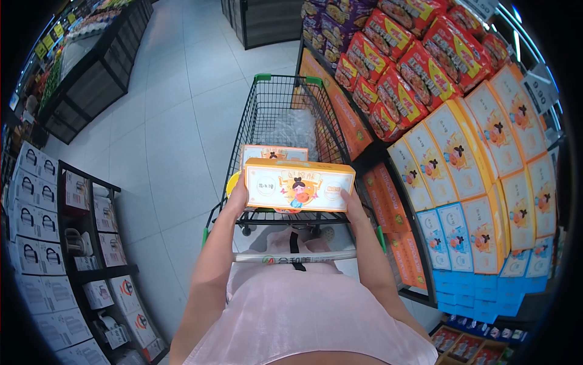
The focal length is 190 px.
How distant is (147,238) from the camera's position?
1.23m

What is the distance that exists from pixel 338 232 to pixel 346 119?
2.946ft

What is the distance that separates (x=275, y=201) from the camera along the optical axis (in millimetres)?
479

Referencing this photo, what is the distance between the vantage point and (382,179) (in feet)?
2.64

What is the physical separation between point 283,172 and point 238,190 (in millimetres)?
118

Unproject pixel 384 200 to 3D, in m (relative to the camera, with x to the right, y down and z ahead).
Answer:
(0.479, 0.084, 0.828)

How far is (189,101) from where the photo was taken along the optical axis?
1720 millimetres

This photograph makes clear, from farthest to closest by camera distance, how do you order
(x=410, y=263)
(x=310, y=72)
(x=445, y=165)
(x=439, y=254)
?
(x=310, y=72), (x=410, y=263), (x=439, y=254), (x=445, y=165)

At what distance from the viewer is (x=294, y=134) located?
1.09m

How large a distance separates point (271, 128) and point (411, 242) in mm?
979

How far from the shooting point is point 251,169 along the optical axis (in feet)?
1.46

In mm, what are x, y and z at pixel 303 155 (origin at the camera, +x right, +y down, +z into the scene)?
(66, -114, 767)

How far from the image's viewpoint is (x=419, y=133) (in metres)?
0.47

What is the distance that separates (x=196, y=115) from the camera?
65.33 inches

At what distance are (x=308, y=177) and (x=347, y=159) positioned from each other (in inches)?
24.89

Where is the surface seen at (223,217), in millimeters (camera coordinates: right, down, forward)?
(-152, 81, 422)

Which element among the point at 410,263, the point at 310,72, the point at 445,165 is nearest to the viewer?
the point at 445,165

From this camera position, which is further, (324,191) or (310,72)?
(310,72)

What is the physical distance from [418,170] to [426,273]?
46.6 centimetres

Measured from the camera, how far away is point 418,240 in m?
0.62

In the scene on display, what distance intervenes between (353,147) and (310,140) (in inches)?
10.56

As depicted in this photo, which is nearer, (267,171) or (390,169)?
(267,171)

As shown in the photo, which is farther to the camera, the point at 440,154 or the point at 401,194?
the point at 401,194
